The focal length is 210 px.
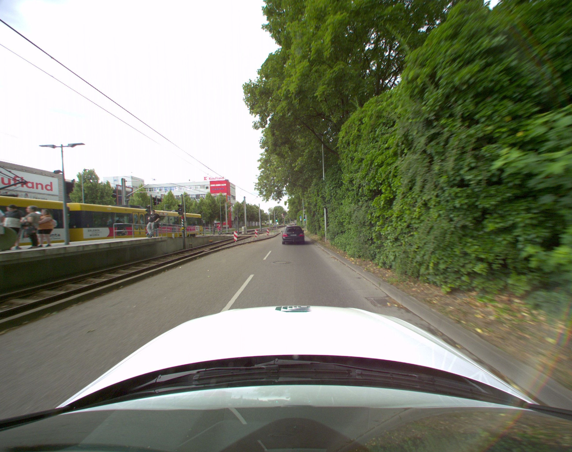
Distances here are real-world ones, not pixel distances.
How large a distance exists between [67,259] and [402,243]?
37.0 feet

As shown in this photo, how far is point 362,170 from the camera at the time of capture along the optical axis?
5.83m

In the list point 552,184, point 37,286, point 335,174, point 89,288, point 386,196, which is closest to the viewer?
point 552,184

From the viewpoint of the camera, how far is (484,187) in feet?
10.2

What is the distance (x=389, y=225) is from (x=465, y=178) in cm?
235

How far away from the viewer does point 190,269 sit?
303 inches

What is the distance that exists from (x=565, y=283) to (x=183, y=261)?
395 inches

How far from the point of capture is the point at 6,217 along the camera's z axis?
256 inches

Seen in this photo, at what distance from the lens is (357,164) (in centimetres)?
584

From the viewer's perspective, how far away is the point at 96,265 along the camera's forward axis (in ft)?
29.8

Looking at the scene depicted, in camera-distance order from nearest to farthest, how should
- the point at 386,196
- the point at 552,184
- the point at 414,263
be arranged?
the point at 552,184, the point at 414,263, the point at 386,196

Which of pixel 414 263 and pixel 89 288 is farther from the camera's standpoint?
pixel 89 288

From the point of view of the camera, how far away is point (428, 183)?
3.65m

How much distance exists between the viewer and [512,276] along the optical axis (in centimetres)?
320

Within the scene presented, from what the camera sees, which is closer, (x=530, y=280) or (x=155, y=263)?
(x=530, y=280)

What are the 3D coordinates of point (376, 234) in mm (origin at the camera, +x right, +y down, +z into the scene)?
(2515, 285, 6242)

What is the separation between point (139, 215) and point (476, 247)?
931 inches

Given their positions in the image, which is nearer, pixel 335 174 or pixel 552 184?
pixel 552 184

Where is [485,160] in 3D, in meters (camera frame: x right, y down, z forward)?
(2.48, -0.81, 2.72)

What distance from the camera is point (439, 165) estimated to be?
3.38 meters

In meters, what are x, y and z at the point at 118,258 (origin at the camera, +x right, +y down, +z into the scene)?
(-8.27, 1.63, 10.32)

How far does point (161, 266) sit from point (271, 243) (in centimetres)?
976

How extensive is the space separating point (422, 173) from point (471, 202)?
962 millimetres
